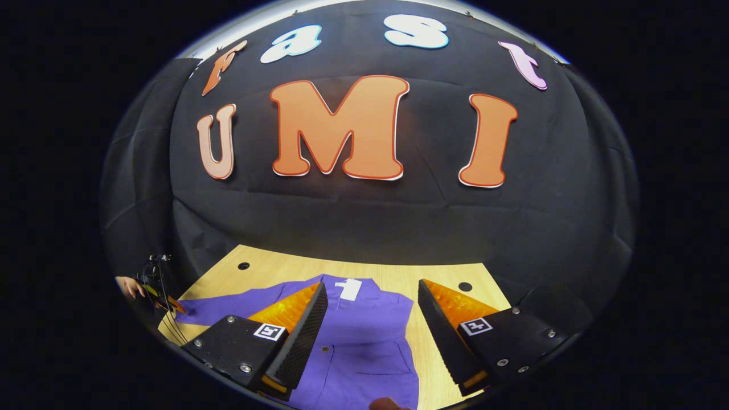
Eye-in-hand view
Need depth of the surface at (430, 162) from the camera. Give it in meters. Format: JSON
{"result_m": 0.41}
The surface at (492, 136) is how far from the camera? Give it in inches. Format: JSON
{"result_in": 14}
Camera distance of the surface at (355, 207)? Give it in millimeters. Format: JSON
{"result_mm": 514}
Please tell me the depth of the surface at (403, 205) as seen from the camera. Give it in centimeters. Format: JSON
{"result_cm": 49}
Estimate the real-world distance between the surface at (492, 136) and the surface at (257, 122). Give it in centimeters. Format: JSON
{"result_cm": 63}
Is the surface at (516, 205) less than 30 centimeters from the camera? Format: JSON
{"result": false}
